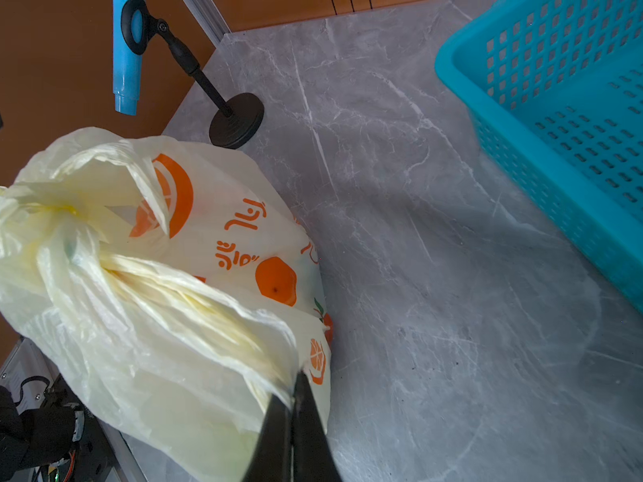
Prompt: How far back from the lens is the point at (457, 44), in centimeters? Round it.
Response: 24

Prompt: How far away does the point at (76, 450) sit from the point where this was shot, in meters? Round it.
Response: 0.33

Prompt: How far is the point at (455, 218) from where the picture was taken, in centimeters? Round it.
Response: 29

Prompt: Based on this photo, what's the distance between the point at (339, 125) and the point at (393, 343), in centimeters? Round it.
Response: 28

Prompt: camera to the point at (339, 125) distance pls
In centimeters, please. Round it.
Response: 40

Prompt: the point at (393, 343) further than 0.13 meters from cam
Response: Yes.

